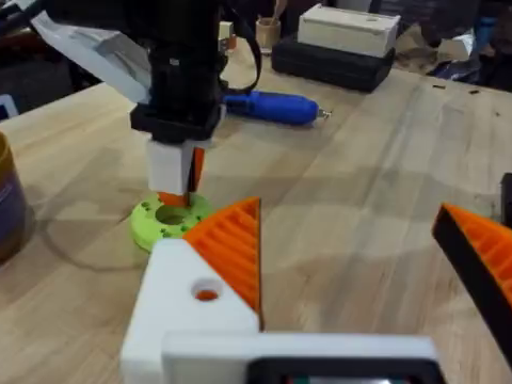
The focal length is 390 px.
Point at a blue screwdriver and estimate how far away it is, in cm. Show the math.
Pixel: (284, 108)
Edge pixels: (275, 120), (278, 93)
Apparent span = √((278 - 275)² + (120 - 93)²) = 27 px
Actual span ≈ 4.4 cm
Distance from the camera = focal length · actual span / apparent span = 390 · 4.4 / 27 = 63.6 cm
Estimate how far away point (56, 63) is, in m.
3.331
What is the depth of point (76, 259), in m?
0.379
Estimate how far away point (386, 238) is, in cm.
42.9
